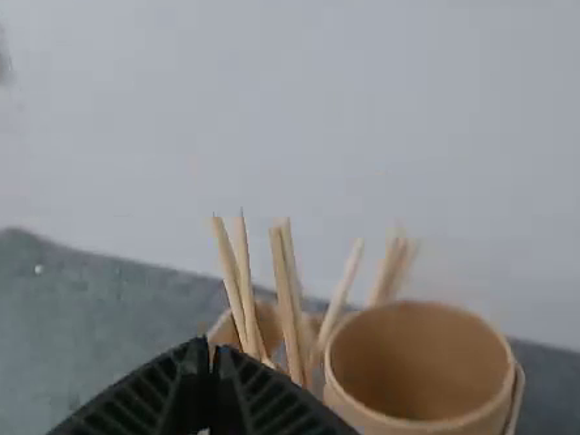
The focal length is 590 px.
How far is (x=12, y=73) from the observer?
0.552 meters

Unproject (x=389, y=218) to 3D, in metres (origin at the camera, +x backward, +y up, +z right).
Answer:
(-0.487, -0.001, 0.081)

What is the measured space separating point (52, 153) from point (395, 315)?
0.438 m

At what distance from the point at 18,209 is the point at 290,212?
348mm

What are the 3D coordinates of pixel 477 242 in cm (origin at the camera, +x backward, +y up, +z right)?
(-46.8, -2.0, 14.5)

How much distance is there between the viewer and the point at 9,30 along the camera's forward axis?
52.5 centimetres

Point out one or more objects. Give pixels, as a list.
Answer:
- cup (418, 375)

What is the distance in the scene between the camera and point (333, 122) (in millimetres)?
455

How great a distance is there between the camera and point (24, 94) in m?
0.562

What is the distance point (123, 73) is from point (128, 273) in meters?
0.211

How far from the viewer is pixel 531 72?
38.2 centimetres

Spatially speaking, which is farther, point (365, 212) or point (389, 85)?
point (365, 212)

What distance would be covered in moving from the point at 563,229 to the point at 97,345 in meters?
0.393

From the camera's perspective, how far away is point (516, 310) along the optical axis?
0.490m

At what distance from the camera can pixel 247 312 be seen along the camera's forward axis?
0.308 m

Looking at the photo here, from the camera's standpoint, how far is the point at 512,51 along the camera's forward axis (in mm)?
379

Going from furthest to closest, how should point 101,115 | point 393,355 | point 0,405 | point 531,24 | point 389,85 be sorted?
point 101,115 → point 0,405 → point 389,85 → point 531,24 → point 393,355

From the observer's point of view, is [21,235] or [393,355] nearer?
[393,355]
